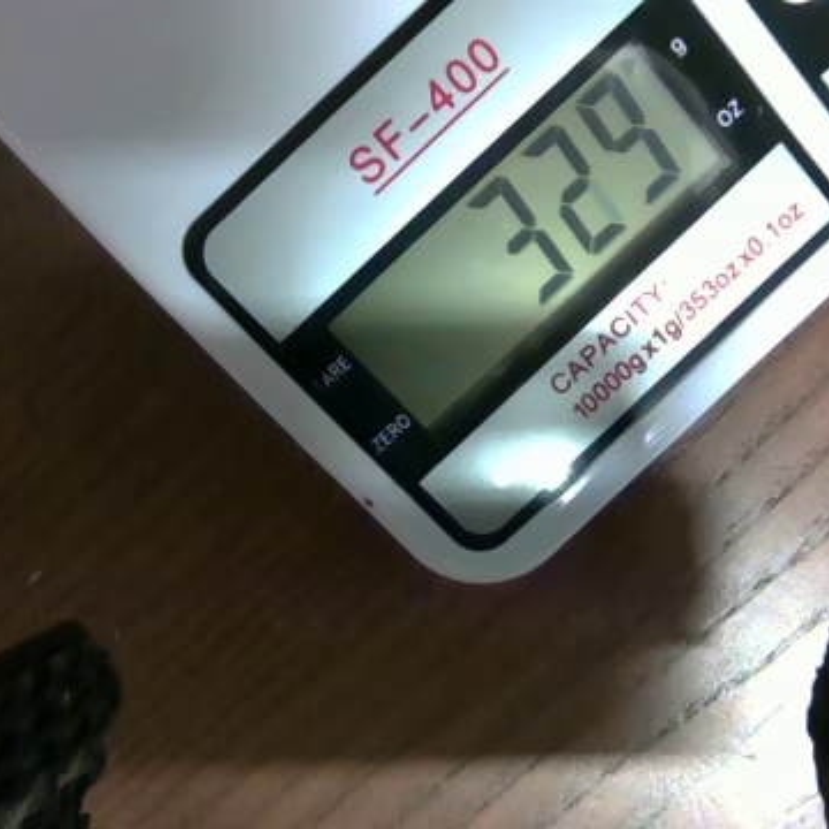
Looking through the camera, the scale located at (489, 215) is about 9 cm away.
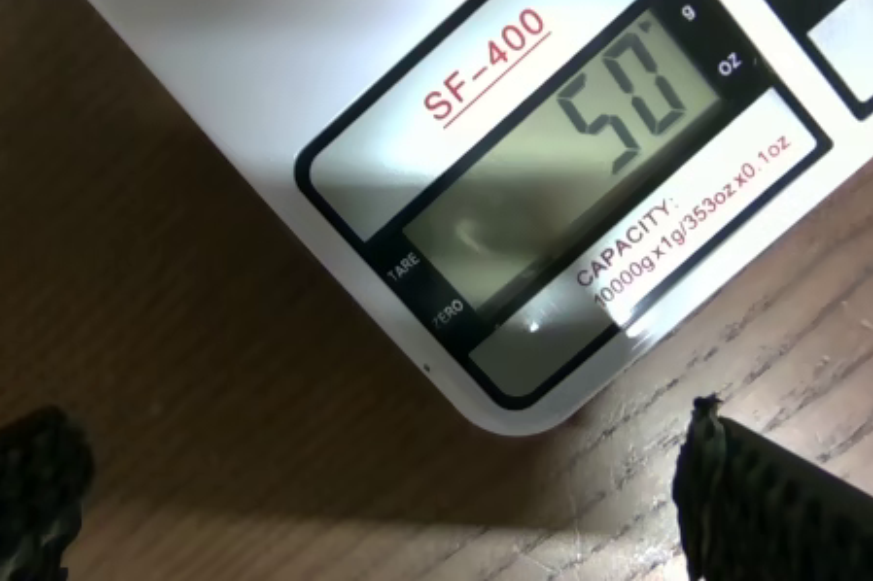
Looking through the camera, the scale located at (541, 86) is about 10 cm away.
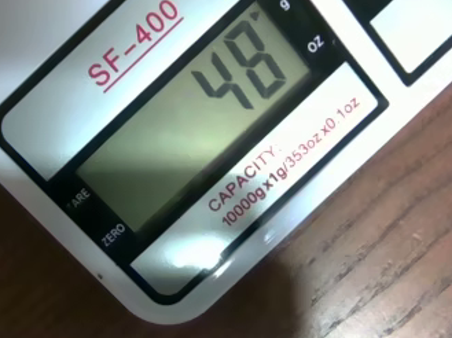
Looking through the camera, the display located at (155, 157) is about 10 cm away.
